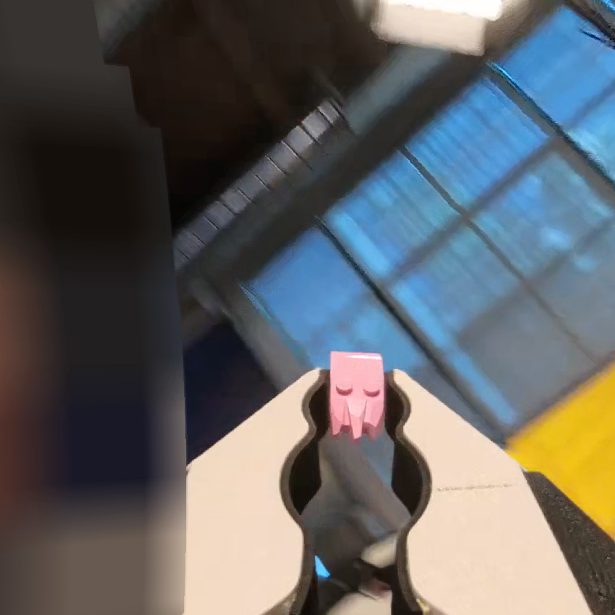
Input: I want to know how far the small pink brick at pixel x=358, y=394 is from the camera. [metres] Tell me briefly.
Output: The depth of the small pink brick at pixel x=358, y=394 is 0.141 metres.
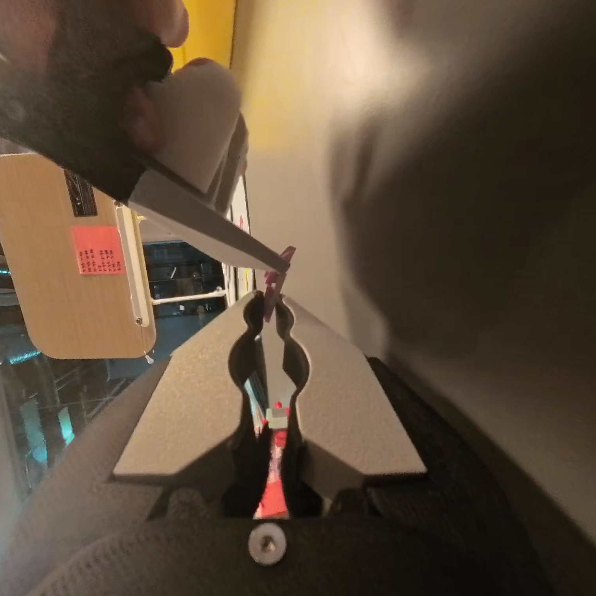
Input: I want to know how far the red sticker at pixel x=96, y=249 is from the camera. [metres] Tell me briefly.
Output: The depth of the red sticker at pixel x=96, y=249 is 0.510 metres.
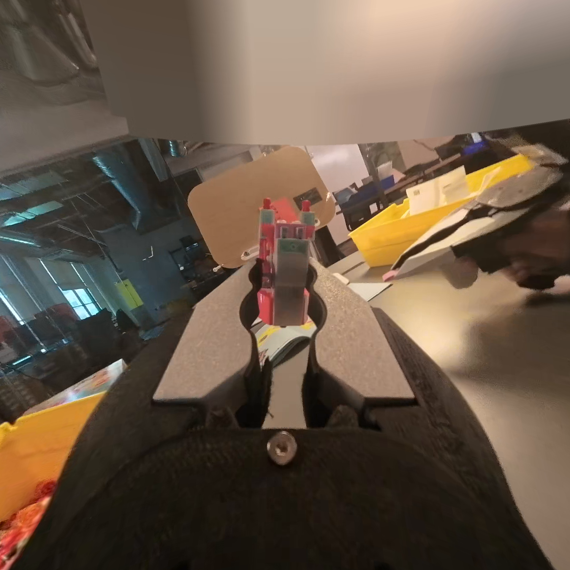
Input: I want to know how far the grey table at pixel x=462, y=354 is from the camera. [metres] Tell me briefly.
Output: The depth of the grey table at pixel x=462, y=354 is 0.228 metres.
